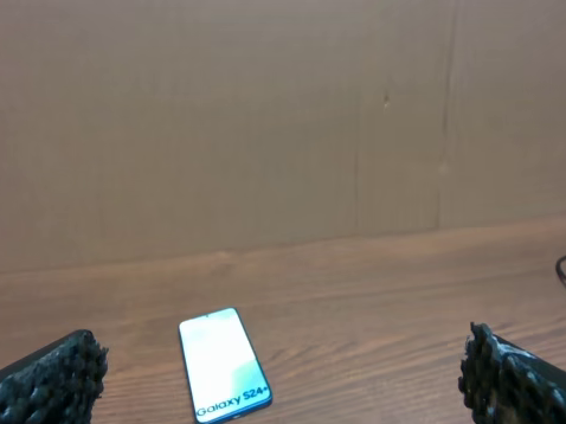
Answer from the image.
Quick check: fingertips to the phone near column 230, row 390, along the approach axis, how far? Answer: 19.4 cm or so.
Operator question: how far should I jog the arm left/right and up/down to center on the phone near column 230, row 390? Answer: Go 5.7 cm to the left and 25.3 cm down.
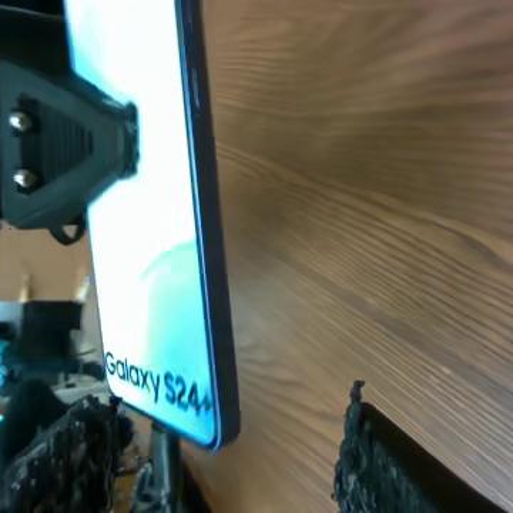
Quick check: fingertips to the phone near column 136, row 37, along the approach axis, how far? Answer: 6.9 cm or so.
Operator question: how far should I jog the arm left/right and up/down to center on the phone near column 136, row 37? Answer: Go 2.8 cm to the left and 7.3 cm up.
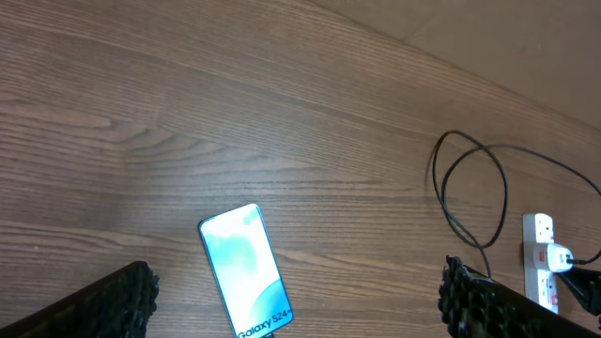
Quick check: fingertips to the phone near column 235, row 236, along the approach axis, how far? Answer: 22.7 cm or so.
